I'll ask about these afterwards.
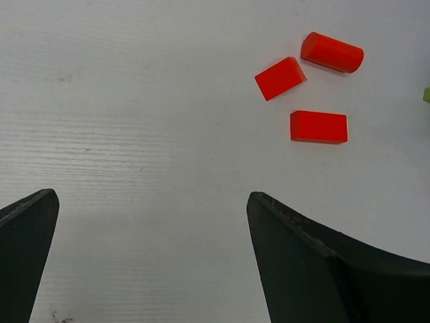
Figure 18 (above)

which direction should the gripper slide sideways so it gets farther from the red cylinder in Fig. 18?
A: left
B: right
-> A: left
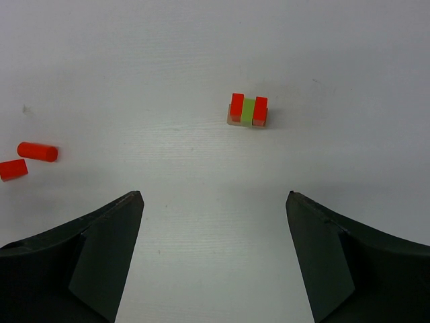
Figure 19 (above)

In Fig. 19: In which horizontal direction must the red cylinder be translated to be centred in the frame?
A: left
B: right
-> B: right
